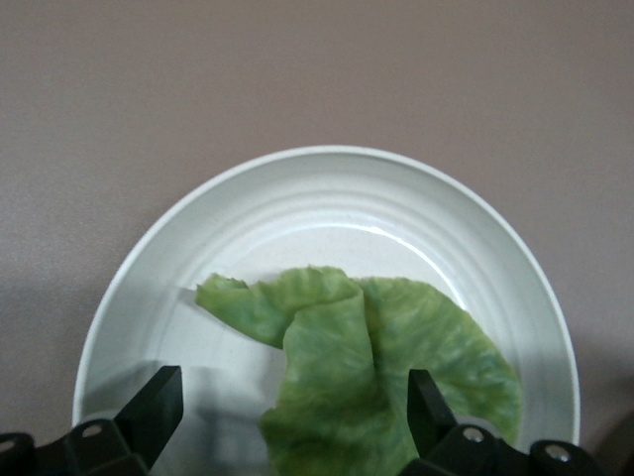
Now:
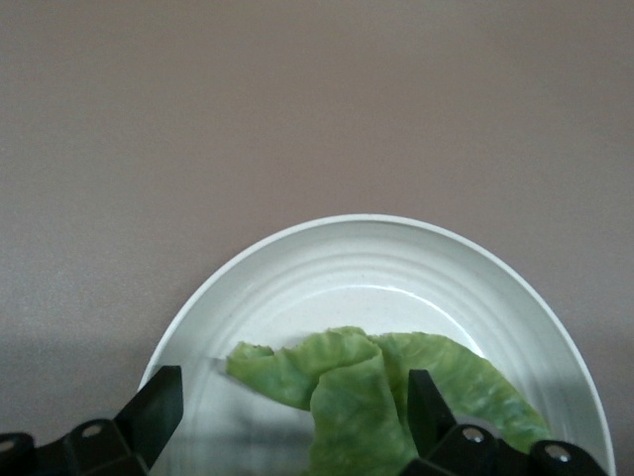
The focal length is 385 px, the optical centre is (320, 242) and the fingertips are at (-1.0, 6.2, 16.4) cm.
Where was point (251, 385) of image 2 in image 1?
[221, 318]
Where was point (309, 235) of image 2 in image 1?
[294, 165]
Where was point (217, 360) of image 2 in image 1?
[186, 290]
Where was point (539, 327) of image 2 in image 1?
[524, 283]
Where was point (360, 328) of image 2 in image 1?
[341, 270]
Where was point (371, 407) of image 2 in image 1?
[347, 348]
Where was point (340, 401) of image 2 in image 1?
[315, 340]
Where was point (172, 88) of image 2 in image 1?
out of view
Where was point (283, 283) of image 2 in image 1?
[263, 215]
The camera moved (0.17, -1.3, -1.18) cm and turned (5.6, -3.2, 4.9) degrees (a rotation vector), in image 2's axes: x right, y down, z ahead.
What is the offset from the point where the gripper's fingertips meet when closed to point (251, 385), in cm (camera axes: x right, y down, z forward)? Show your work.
In image 1: (221, 318)
Lens distortion: small
Without the rotation = (221, 318) rotated by (-5.6, 3.2, -4.9) degrees = (250, 364)
Shift in y = 364 - 385 = -21 px
Pixels from centre = 364 - 242 = 122 px
Depth = (focal length * move down - pixels from centre * move ahead) / shift = (385 * (-1.3) - 122 * (-1.18)) / (-21) = (-500.5 - (-143.96)) / (-21) = -356.54 / (-21) = 17.0 cm
Right of the camera = (x - centre x) * depth / focal length = (251 - 320) * 17.0 / 385 = -3.0 cm
Down from the camera = (y - centre y) * depth / focal length = (385 - 242) * 17.0 / 385 = 6.3 cm
Offset = (right, down, depth) - fingertips = (-3.0, 6.3, 17.0) - (-1.0, 6.2, 16.4) = (-2.0, 0.1, 0.6) cm
Between the fingers? maybe
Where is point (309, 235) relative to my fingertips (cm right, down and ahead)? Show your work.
In image 1: (294, 165)
Lens distortion: small
Without the rotation = (294, 165) rotated by (-5.6, 3.2, -4.9) degrees = (311, 205)
Shift in y = 205 - 235 = -30 px
Pixels from centre = 205 - 242 = -37 px
Depth = (focal length * move down - pixels from centre * move ahead) / shift = (385 * (-1.3) - (-37) * (-1.18)) / (-30) = (-500.5 - 43.66) / (-30) = -544.16 / (-30) = 18.1 cm
Right of the camera = (x - centre x) * depth / focal length = (309 - 320) * 18.1 / 385 = -0.5 cm
Down from the camera = (y - centre y) * depth / focal length = (235 - 242) * 18.1 / 385 = -0.3 cm
Offset = (right, down, depth) - fingertips = (-0.5, -0.3, 18.1) - (-1.0, 6.2, 16.4) = (0.5, -6.5, 1.7) cm
Between the fingers? no
